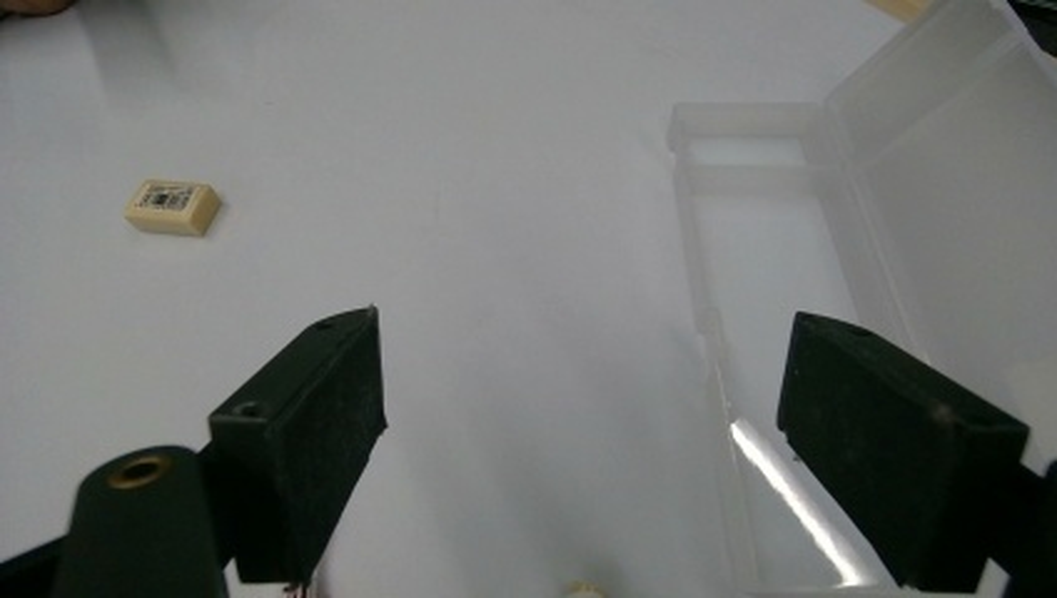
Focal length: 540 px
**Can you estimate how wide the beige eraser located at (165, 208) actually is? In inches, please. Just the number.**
0.9

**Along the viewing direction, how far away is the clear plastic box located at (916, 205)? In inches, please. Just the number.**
9.0

